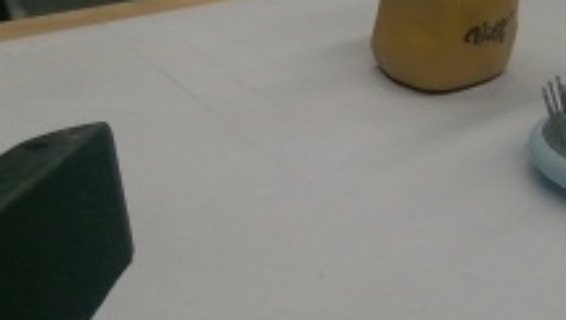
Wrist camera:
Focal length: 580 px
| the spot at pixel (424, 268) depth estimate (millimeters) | 195 |
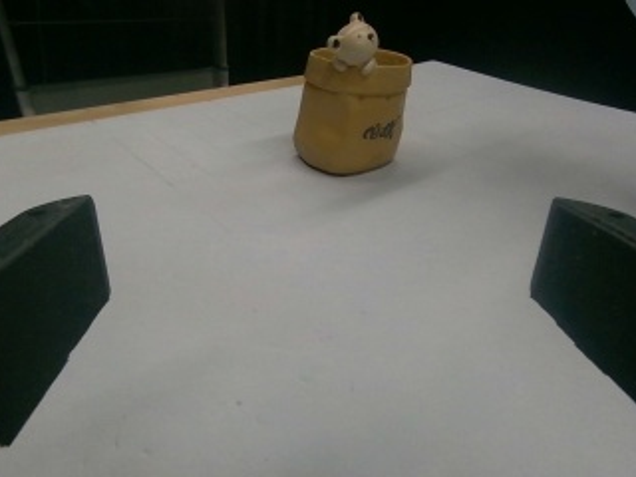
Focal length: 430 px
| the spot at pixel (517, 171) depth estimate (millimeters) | 355 |
